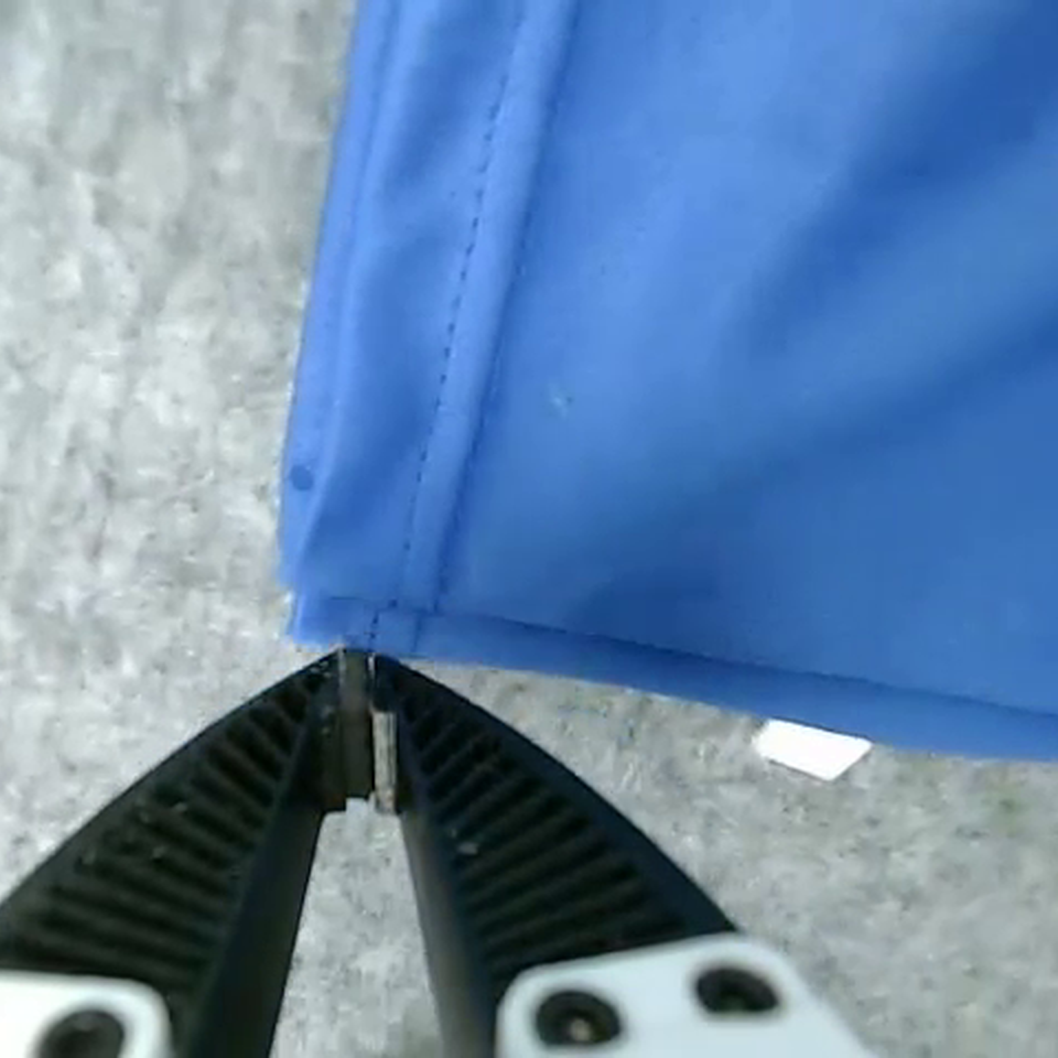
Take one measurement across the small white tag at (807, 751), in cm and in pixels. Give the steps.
True size ≈ 1.6 cm
Endpoints: (754, 739), (855, 762)
Size in pixels = sqrt((855 - 754)^2 + (762 - 739)^2) = 104 px
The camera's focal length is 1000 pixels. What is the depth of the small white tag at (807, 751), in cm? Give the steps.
Depth = focal length * true size / size in pixels = 1000 * 1.6 / 104 = 15.4 cm
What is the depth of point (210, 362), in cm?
12.4
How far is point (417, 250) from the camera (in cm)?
11.0
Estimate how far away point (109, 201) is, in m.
0.117
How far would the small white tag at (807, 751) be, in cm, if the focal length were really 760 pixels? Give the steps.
Depth = focal length * true size / size in pixels = 760 * 1.6 / 104 = 11.7 cm
